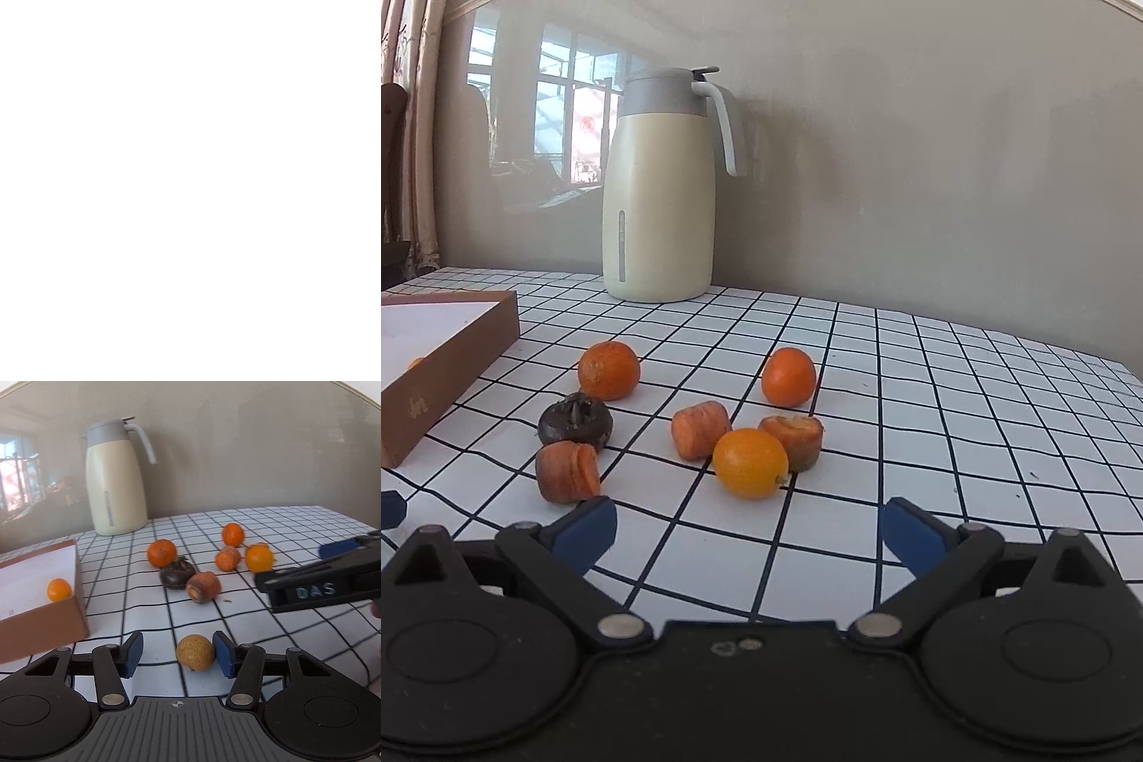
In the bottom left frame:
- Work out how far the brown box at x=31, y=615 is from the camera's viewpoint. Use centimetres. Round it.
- roughly 15 cm
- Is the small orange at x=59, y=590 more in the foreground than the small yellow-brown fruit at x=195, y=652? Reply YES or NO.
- NO
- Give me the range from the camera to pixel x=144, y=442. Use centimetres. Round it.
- roughly 42 cm
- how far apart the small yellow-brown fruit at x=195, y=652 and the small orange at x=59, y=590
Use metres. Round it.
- roughly 0.18 m
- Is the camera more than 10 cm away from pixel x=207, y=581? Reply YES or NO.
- YES
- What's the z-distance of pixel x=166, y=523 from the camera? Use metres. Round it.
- roughly 0.52 m
